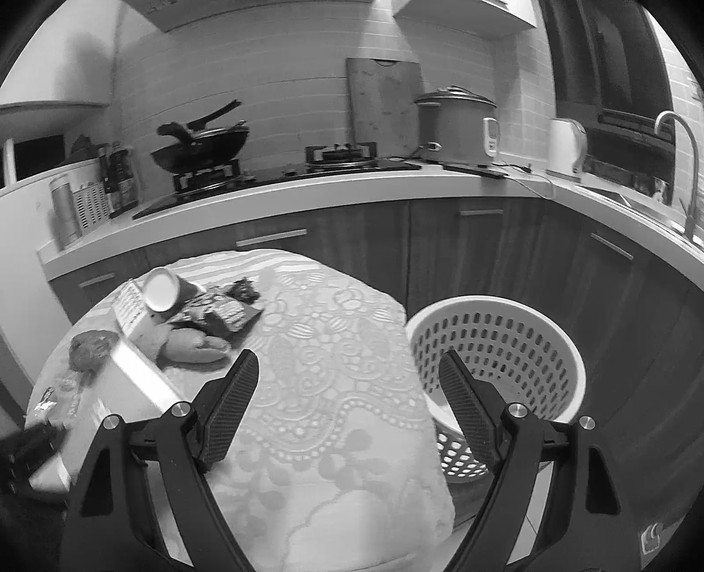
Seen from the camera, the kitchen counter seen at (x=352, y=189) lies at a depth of 0.503m.
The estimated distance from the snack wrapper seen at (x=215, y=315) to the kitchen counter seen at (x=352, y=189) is 0.359m.
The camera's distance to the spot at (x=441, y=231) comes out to 0.609m.
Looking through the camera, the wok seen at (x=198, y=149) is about 0.540m away.
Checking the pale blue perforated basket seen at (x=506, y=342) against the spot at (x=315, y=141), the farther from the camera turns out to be the spot at (x=315, y=141).
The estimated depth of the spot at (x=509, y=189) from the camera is 0.568m.
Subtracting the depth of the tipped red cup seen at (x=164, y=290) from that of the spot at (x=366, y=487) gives -0.111m.
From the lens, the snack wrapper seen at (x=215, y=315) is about 0.254m away.
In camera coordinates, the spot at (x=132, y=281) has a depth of 0.314m.
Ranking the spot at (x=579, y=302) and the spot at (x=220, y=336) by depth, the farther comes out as the spot at (x=579, y=302).
